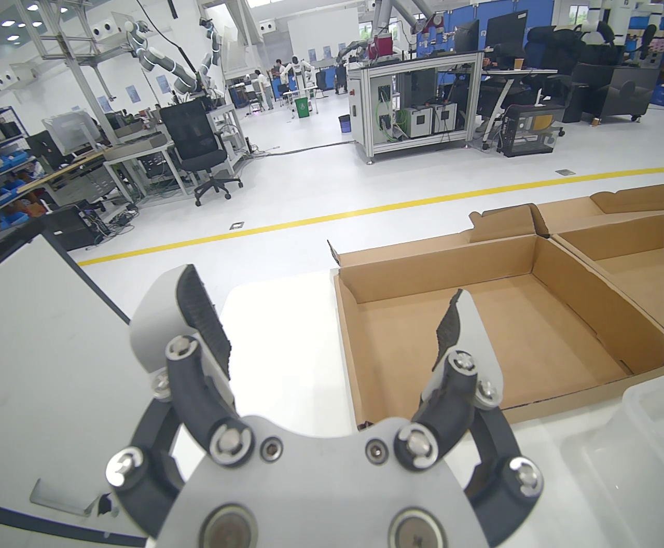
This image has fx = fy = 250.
Which is the far one, point 53,349 or point 239,181? Point 239,181
Point 410,312 vs point 510,93, which is nearer the lens? Point 410,312
Depth comparison between point 482,39 and point 345,24: which is farther? Point 345,24
1 m: is point 534,141 farther than that from the camera? Yes
